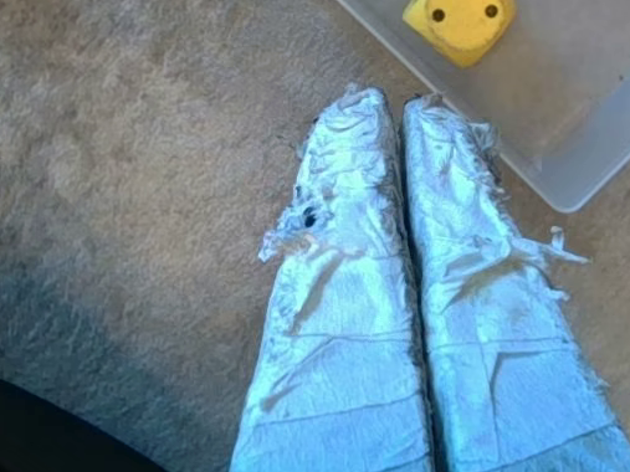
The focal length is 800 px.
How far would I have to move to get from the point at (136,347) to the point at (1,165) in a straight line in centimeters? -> Straight line: 15.3 centimeters.
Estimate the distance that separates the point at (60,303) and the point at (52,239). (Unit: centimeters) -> ~4.6 centimeters
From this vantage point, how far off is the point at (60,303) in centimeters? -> It's 55.6 centimeters away.
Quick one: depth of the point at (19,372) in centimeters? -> I'd say 57.0 centimeters.
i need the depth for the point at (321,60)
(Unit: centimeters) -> 50.6 centimeters.
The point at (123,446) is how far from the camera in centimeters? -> 56.3 centimeters.
